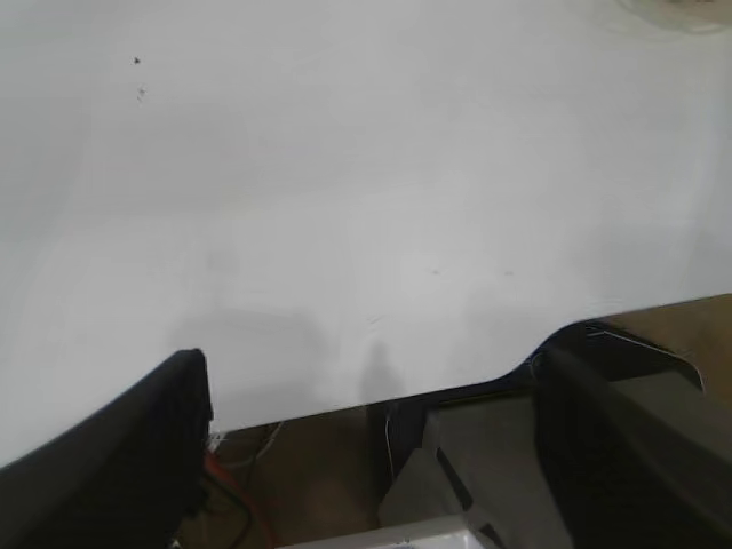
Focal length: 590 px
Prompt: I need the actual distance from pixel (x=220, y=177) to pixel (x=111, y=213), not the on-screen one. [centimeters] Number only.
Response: 6.4

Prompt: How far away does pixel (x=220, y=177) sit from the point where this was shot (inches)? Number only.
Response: 13.5

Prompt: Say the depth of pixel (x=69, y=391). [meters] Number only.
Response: 0.324

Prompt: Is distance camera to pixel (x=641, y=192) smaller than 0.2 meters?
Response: No

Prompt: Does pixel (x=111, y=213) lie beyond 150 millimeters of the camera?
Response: Yes

